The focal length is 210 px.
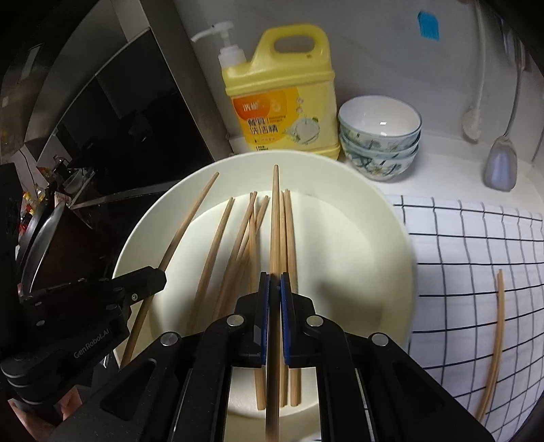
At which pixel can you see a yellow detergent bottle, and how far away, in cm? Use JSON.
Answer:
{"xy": [282, 91], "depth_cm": 20.8}

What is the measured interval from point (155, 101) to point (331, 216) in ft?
1.000

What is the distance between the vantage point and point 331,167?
202 millimetres

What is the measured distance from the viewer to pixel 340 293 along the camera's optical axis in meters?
0.179

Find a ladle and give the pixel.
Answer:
(500, 166)

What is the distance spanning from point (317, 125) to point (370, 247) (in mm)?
167

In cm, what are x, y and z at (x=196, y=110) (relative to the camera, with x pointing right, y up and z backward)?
(-11.8, 18.7, -26.6)

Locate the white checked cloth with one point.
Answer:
(476, 255)

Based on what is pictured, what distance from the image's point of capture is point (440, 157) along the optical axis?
0.905 ft

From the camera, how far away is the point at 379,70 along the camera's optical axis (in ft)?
0.700

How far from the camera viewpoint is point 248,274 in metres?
0.210

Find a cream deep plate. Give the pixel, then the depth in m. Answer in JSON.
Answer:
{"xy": [391, 224], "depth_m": 0.153}

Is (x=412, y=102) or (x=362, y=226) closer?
(x=362, y=226)

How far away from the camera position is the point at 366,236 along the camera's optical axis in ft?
0.661

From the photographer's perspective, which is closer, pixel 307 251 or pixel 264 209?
pixel 307 251

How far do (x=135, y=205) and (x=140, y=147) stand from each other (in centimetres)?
14.7

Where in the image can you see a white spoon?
(473,122)

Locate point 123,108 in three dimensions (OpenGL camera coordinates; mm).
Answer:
(-255, 210, -241)

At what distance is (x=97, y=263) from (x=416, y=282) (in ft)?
1.320

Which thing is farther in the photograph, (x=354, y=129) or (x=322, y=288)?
(x=354, y=129)

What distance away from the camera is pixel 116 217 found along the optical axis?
405 mm

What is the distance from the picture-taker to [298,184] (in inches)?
9.77
